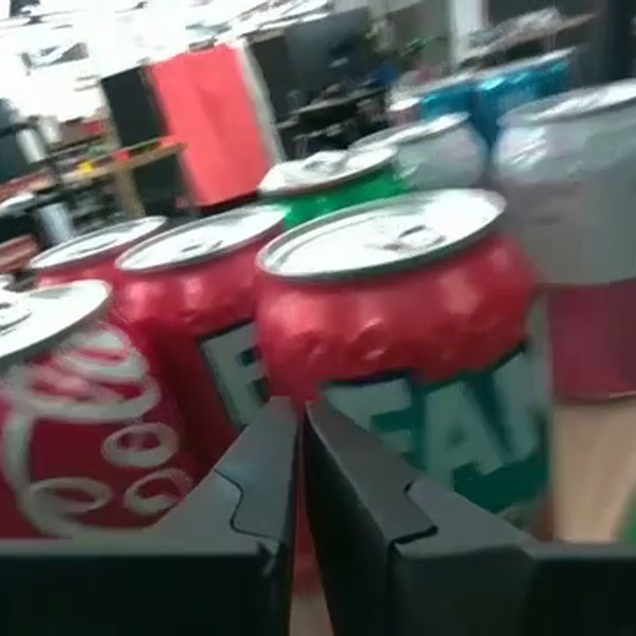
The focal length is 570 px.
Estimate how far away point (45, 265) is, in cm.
20.7
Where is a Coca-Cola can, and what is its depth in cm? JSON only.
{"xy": [39, 426], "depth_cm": 11.9}
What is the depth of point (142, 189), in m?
4.043
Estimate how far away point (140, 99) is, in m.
4.209
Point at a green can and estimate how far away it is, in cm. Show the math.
Location: (338, 179)
Edges: (268, 200), (396, 162)
Apparent size = sqrt((396 - 268)^2 + (200 - 162)^2) = 134 px
Physical size ≈ 5.2 cm
Distance from the camera = focal length * physical size / apparent size = 570 * 5.2 / 134 = 22.1 cm
